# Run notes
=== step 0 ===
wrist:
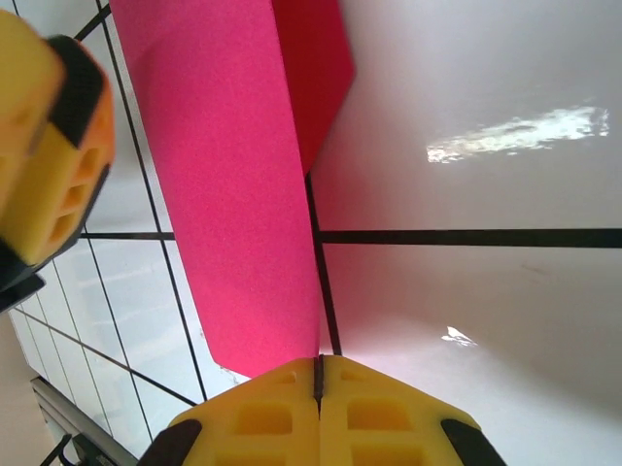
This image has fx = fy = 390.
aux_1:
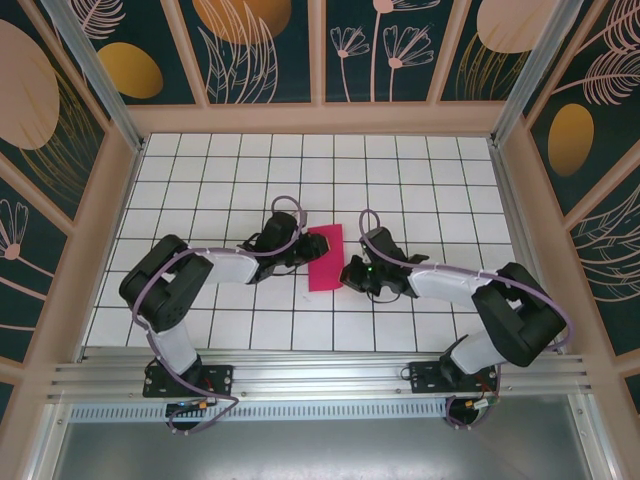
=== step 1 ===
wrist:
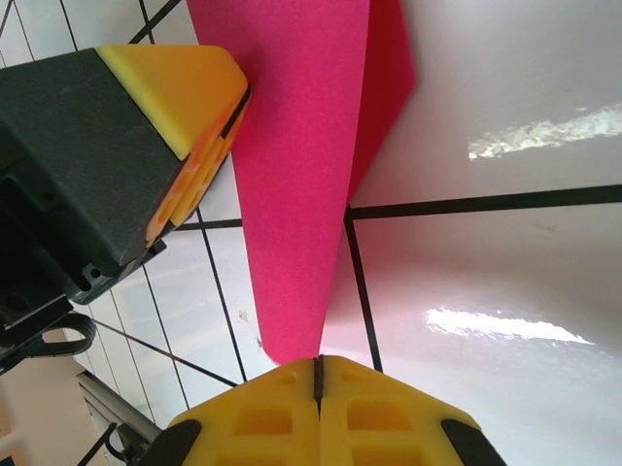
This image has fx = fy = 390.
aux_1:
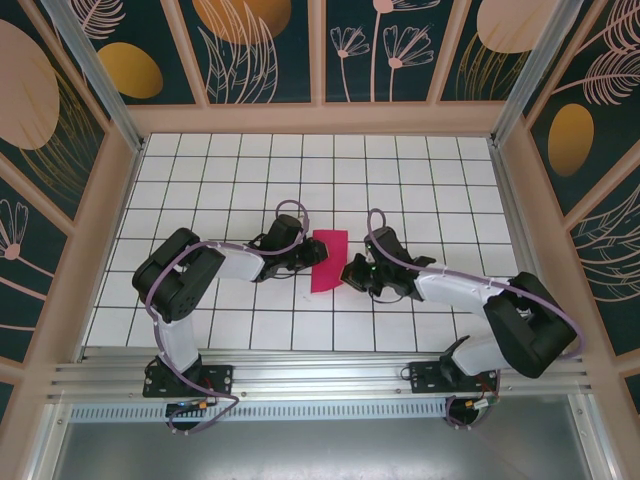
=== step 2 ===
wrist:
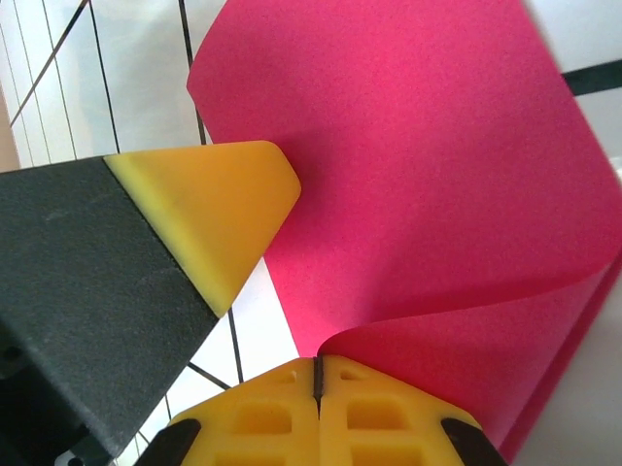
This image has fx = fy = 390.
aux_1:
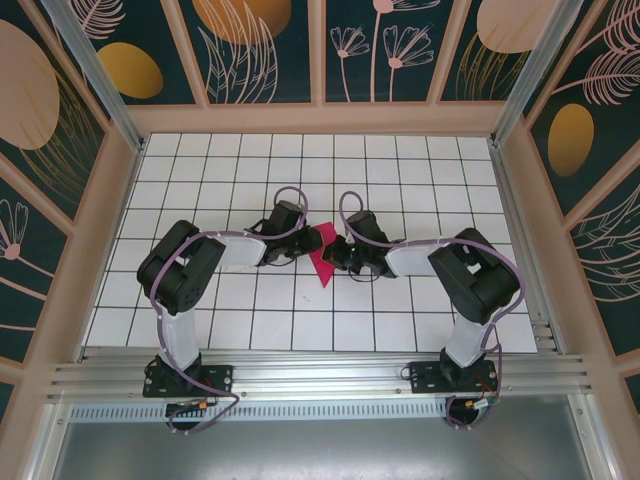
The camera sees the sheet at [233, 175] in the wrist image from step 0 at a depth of 122 mm.
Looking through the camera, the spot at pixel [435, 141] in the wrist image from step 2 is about 78 mm away.
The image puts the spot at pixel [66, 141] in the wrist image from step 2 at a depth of 301 mm.
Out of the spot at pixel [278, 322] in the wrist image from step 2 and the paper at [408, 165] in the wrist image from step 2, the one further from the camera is the spot at pixel [278, 322] in the wrist image from step 2.
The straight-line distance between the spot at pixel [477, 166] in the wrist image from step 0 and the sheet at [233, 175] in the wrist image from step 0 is 72 mm.
